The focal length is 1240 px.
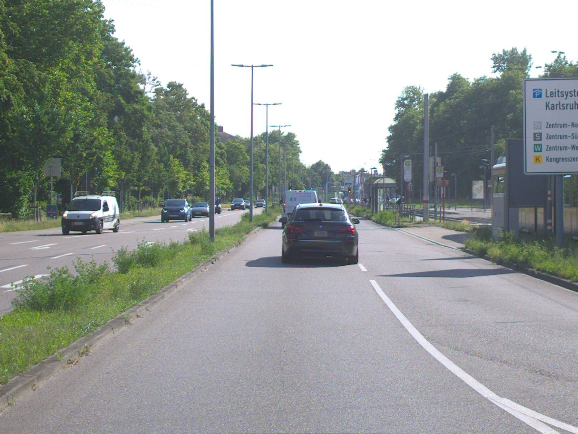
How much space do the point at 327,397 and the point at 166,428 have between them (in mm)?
1760

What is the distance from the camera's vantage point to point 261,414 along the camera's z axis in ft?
29.1

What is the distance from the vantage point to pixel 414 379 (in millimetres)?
10609

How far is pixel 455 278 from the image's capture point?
24.9 metres

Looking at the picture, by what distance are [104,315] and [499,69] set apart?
18.4m

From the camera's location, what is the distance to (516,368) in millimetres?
11498

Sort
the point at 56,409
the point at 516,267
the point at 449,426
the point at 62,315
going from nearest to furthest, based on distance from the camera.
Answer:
the point at 449,426 < the point at 56,409 < the point at 62,315 < the point at 516,267

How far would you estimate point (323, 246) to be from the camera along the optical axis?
28.6 meters

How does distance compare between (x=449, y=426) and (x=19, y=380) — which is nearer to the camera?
(x=449, y=426)

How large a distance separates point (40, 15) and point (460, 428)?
6560cm

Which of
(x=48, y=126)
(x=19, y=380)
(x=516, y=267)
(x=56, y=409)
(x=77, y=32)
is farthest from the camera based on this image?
(x=77, y=32)

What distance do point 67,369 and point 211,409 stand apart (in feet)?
7.42

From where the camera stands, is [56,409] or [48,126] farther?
[48,126]

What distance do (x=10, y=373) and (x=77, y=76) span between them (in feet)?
220

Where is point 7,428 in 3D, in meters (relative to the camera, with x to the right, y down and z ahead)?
(-1.87, 1.39, 8.24)

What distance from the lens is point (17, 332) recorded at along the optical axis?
42.2ft

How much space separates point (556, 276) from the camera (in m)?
24.8

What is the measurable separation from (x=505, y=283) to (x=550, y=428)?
15483 millimetres

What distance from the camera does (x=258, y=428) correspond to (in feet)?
27.0

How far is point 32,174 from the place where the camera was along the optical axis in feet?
256

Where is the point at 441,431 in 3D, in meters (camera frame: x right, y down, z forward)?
(1.01, 1.40, 8.17)

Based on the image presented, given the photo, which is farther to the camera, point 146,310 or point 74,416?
point 146,310

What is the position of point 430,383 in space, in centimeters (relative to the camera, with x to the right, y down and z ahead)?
(119, 139, 1040)
